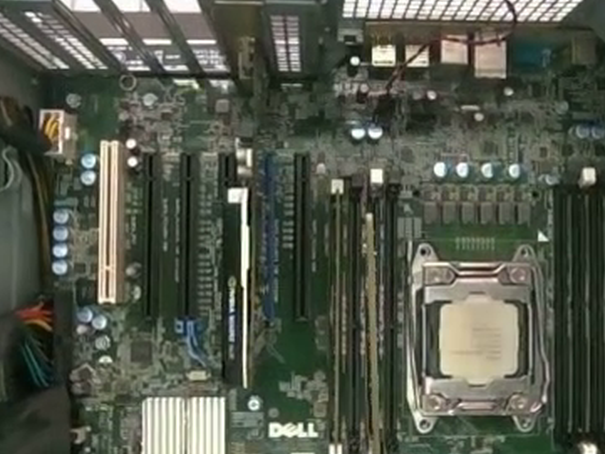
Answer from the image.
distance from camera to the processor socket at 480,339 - 354 mm
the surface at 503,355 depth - 353 mm
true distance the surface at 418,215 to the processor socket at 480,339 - 75 mm
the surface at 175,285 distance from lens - 365 mm
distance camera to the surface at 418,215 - 365 mm
